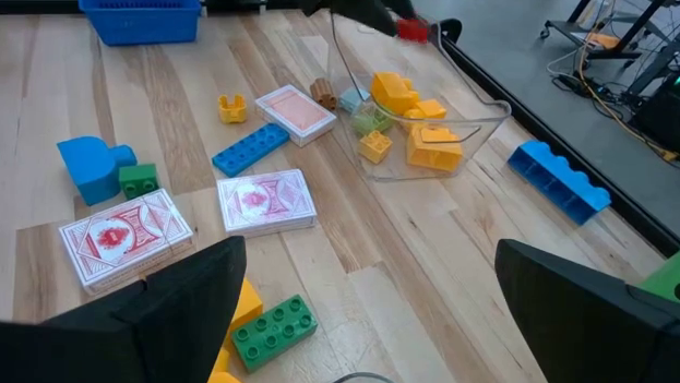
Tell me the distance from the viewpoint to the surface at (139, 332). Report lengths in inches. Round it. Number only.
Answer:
2
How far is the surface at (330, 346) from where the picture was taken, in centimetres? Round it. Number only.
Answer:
30
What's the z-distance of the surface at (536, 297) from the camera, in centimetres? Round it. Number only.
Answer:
9
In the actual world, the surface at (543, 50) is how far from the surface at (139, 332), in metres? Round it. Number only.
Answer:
3.68
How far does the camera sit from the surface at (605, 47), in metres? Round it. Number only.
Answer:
2.97
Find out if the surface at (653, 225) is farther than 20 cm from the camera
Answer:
Yes
